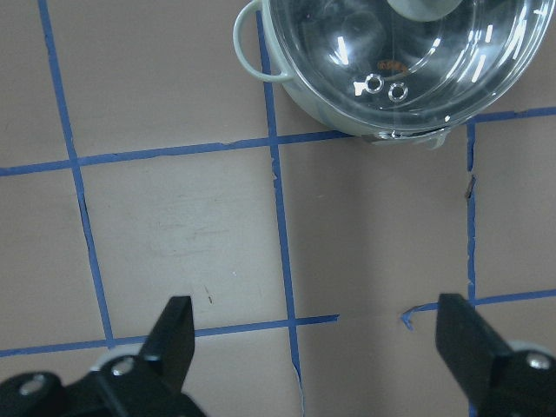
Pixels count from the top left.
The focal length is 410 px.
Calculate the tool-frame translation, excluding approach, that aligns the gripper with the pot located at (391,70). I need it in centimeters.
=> Shift 9.5 centimeters to the right and 12.4 centimeters up.
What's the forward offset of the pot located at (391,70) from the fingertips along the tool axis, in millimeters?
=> The pot located at (391,70) is 309 millimeters ahead.
